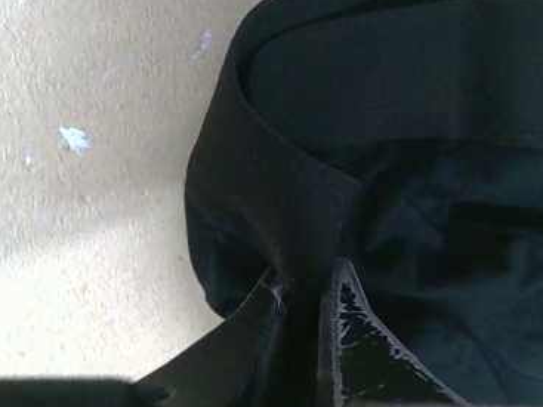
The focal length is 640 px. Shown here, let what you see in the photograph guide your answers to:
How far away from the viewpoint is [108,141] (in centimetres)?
15.5

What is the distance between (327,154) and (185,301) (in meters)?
0.059

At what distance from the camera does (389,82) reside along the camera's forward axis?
0.535 ft

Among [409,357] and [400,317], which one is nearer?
[409,357]

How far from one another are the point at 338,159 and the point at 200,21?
52 millimetres

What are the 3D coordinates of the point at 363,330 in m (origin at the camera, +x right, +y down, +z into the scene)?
(0.015, 0.020, 0.100)

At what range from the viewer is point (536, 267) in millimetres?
198

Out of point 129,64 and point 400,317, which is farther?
point 400,317

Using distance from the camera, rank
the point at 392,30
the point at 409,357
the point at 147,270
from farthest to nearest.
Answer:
the point at 147,270, the point at 392,30, the point at 409,357

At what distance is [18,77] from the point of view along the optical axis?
0.141m

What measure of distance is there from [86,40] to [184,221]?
0.054 meters

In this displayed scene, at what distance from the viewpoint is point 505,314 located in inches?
8.17

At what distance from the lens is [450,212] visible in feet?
0.641

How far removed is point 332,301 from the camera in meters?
0.116

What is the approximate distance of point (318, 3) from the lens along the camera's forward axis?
151mm

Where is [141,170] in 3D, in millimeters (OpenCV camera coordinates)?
(-31, -8, 161)

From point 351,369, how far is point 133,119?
9.1cm

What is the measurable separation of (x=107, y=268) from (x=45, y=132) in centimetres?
4.1

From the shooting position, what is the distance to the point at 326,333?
101 millimetres

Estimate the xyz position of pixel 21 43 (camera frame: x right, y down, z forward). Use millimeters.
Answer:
(-51, -34, 138)

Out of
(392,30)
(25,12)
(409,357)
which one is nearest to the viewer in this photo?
(409,357)

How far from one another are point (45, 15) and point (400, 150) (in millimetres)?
97

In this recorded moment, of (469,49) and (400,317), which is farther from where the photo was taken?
(400,317)
